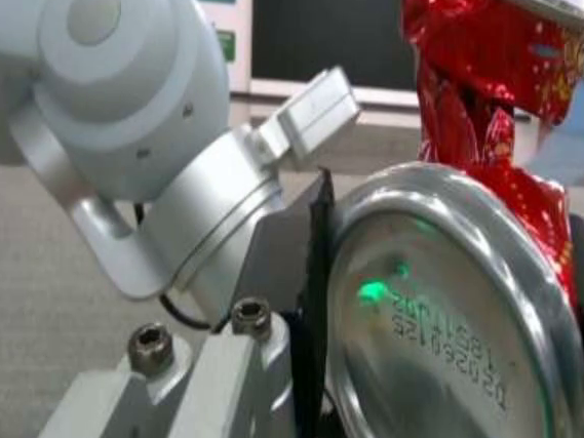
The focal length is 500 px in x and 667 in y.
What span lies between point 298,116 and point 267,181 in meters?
0.030

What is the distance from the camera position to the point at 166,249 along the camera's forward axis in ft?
0.885

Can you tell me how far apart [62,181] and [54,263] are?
143.5 cm

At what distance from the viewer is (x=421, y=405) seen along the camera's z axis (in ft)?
0.317

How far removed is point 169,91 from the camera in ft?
0.825

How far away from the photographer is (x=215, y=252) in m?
0.264

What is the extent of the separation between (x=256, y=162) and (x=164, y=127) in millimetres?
46

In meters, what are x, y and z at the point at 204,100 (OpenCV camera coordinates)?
(-0.042, -0.045, 0.262)

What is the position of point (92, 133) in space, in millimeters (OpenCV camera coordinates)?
(-92, -30, 252)

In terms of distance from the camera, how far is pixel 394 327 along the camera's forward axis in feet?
0.321

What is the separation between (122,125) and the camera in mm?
251

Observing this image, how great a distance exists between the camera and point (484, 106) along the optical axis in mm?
107

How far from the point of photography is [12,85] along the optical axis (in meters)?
0.269

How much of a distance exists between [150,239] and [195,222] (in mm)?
28

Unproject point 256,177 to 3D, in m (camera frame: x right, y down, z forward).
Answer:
(-0.017, -0.016, 0.265)

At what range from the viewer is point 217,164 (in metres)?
0.262

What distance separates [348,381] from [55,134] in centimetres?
20.2

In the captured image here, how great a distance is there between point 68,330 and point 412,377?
1.241 metres
